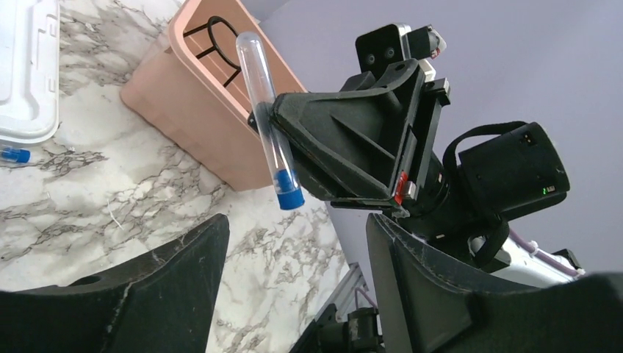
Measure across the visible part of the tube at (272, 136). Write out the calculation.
Real span ≈ 8.3 cm
Edge pixels: (245, 32), (292, 209)
Span in the image = √((292 - 245)² + (209 - 32)²) = 183 px
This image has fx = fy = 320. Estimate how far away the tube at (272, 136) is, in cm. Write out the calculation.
Depth = focal length · real span / span in the image = 320 · 8.3 / 183 = 14.5 cm
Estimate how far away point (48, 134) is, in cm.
32.0
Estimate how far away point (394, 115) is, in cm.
19.9
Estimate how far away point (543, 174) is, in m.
0.217
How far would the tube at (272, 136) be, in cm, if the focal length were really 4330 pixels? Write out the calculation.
Depth = focal length · real span / span in the image = 4330 · 8.3 / 183 = 196.4 cm
